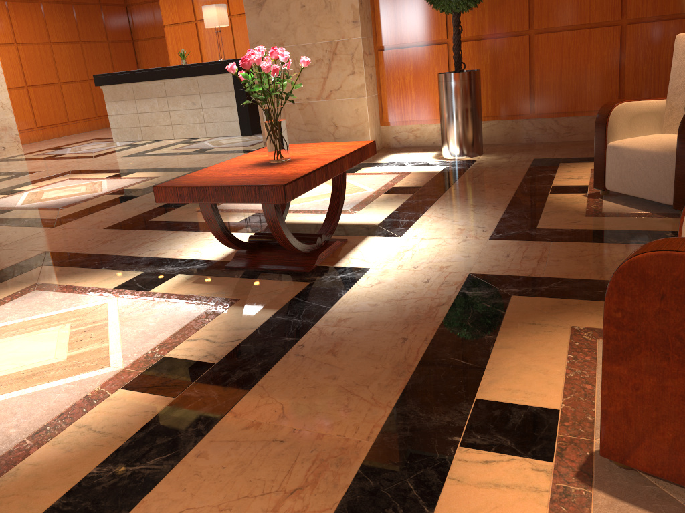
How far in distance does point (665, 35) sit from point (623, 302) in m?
4.95

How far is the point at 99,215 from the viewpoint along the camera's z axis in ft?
15.8

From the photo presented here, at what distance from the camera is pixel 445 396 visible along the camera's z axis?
72.5 inches

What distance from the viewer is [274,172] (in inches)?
114

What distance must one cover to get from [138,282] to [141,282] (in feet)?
0.05

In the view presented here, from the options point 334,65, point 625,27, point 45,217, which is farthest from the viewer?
point 334,65

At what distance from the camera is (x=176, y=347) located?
2.37 meters

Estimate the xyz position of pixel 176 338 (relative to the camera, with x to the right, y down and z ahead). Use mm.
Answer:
(-683, 437, 2435)

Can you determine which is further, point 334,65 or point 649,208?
point 334,65

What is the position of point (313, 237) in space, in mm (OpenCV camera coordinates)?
(-158, 25, 3225)

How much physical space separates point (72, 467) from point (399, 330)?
1197 mm

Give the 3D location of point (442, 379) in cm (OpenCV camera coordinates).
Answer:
(33, 48, 193)

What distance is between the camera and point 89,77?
1298 cm

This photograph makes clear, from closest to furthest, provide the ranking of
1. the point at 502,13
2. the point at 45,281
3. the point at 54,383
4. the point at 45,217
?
1. the point at 54,383
2. the point at 45,281
3. the point at 45,217
4. the point at 502,13

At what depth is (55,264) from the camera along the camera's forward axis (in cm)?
363

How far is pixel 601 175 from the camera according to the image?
3.79 meters

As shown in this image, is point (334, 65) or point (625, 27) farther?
point (334, 65)

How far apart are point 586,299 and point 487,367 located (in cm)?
68

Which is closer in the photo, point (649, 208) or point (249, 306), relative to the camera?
point (249, 306)

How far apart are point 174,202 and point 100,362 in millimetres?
843

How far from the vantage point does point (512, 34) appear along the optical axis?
5787 mm

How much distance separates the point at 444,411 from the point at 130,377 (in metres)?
1.15

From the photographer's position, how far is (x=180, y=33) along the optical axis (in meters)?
11.7
